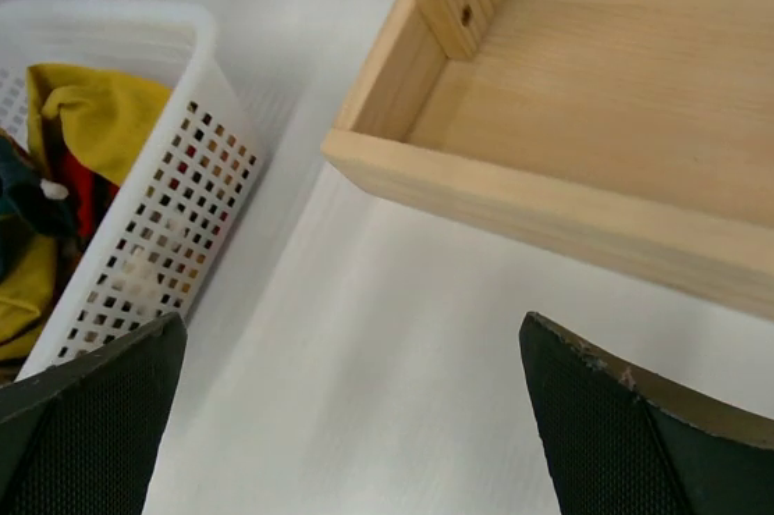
Should the hand be moved left or right to match up with the white basket at pixel [152, 251]?
left
tcp to the white basket at pixel [152, 251] along the approach axis, how far
11.5 centimeters
